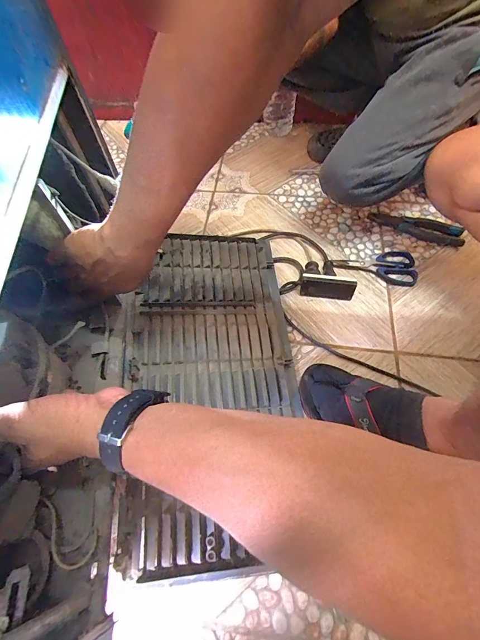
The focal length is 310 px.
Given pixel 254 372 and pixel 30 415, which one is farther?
pixel 254 372

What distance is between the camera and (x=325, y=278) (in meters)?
0.587

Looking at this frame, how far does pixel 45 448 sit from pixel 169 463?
115 millimetres

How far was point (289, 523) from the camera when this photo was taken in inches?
6.56

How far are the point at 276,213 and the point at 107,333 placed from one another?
47.9 centimetres

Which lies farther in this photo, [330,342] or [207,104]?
[330,342]

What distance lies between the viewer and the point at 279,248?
2.234ft

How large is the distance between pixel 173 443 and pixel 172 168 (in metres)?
0.217

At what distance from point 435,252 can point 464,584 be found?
679mm

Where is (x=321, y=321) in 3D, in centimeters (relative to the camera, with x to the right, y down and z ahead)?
(15.6, 0.4, 59.2)

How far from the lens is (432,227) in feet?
2.300

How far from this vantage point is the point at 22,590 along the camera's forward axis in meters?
0.253

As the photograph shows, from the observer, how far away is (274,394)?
503mm

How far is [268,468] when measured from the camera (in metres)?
0.187

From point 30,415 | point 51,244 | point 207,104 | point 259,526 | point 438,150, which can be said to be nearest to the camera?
point 259,526

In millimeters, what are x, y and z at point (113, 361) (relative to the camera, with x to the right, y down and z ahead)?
(-190, 61, 464)

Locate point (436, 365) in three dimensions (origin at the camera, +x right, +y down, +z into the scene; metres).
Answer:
(0.345, 0.080, 0.545)

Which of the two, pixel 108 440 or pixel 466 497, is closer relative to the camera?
pixel 466 497

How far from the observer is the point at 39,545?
0.335 metres

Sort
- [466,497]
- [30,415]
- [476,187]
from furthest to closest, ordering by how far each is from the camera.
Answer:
[476,187]
[30,415]
[466,497]

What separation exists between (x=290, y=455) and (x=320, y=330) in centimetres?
41.7

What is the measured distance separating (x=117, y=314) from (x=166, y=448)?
1.071 feet

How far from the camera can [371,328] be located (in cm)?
58.2
